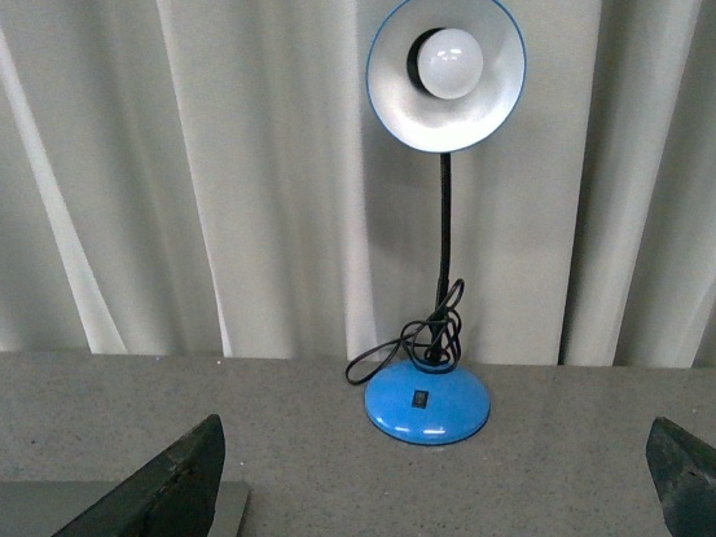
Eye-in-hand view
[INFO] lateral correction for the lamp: Right.
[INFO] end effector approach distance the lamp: 334 millimetres.
